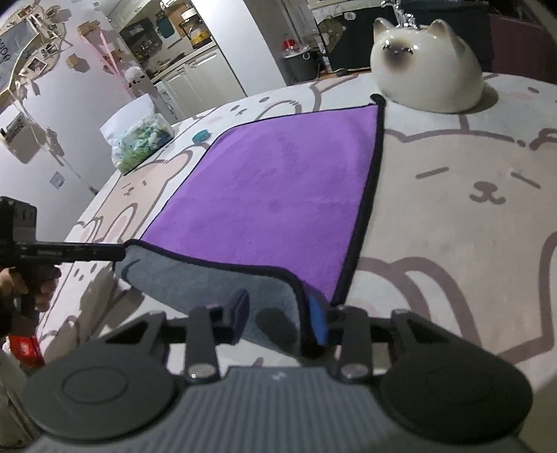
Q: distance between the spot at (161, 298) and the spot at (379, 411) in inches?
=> about 9.7 in
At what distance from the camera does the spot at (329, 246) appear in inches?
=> about 8.0 in
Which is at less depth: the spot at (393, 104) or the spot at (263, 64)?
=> the spot at (393, 104)
